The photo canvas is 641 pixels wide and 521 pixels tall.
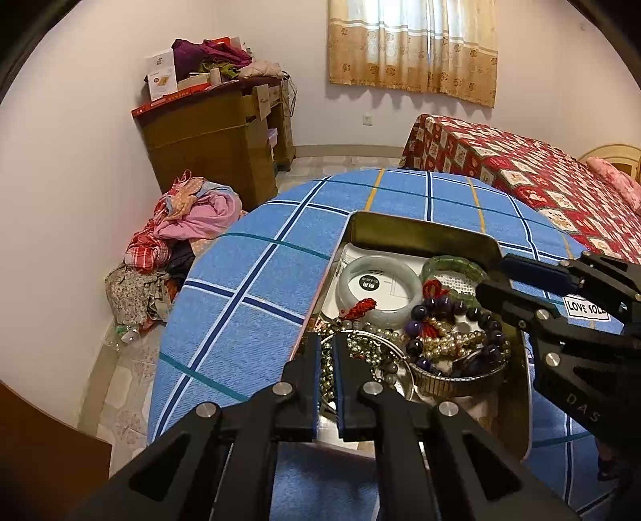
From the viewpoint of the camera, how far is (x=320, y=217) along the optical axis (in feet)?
0.939

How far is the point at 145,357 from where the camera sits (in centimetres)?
77.8

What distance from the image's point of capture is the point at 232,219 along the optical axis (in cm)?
102.3

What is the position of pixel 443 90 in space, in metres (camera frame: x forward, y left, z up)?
(1.391, -0.970, 1.505)

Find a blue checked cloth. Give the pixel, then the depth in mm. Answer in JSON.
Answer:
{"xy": [261, 321], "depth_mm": 188}

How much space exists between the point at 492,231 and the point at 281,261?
0.268 m

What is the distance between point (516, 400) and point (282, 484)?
15.3cm

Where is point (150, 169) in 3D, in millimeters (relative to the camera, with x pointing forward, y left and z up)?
(966, 905, 558)

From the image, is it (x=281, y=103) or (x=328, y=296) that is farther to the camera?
(x=281, y=103)

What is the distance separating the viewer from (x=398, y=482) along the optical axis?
0.132 feet

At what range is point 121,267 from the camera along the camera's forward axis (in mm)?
802

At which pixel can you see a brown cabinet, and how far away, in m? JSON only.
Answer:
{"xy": [208, 148], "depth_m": 0.949}

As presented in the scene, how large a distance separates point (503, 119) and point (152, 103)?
2.754 meters

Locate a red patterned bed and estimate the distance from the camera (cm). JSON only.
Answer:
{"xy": [521, 168], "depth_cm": 49.2}

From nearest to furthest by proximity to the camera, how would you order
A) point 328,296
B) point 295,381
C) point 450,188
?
point 295,381
point 328,296
point 450,188

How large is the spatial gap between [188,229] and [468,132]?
1253mm

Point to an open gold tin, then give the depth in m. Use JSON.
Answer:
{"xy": [421, 229], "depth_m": 0.220}

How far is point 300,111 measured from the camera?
1.788m

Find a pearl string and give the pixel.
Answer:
(445, 345)

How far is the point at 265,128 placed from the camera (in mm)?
1086

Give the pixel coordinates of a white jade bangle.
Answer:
[345,279]

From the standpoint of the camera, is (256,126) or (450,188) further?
(256,126)

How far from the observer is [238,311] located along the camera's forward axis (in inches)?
7.64
